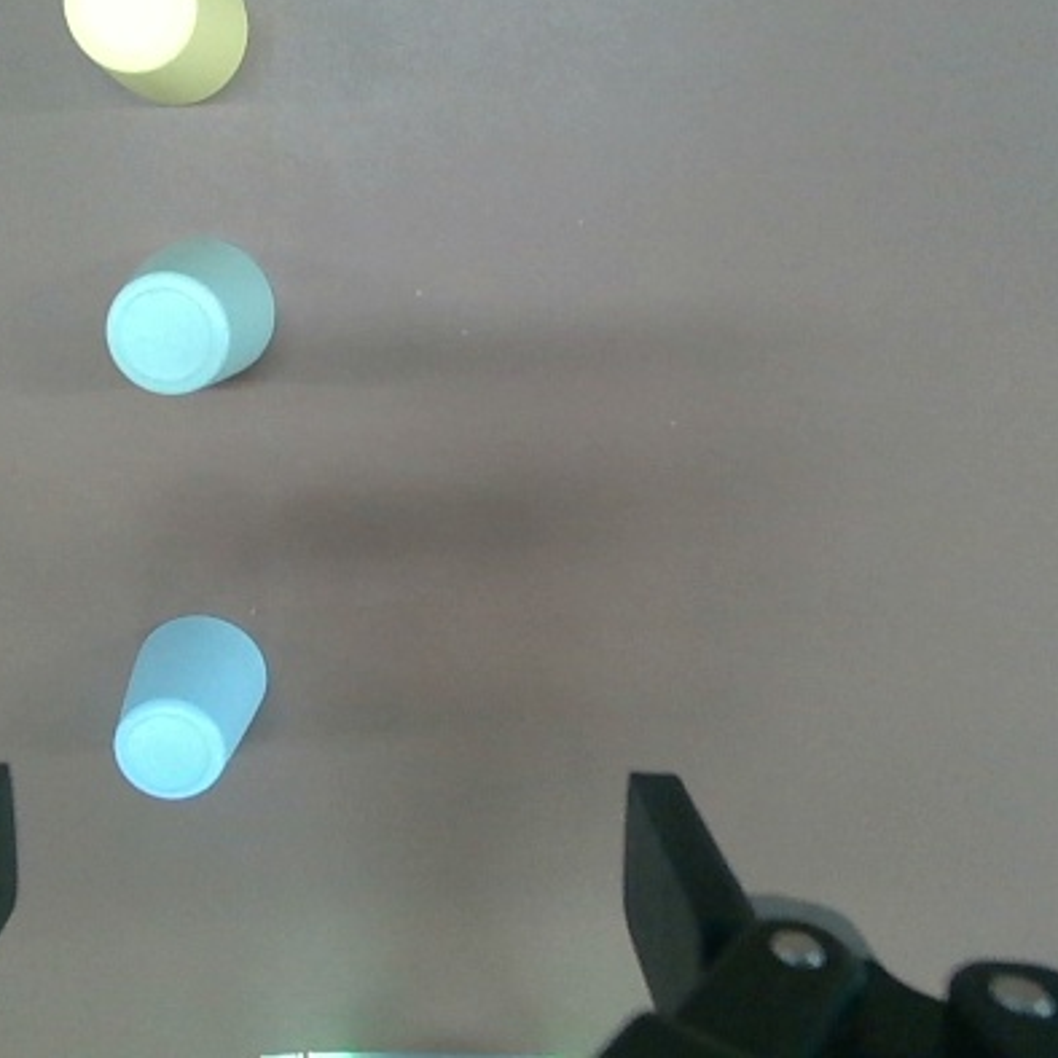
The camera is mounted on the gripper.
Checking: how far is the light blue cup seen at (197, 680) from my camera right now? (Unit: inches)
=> 20.9 in
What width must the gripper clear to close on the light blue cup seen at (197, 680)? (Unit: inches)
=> 2.5 in
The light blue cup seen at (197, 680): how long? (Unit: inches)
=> 4.0 in
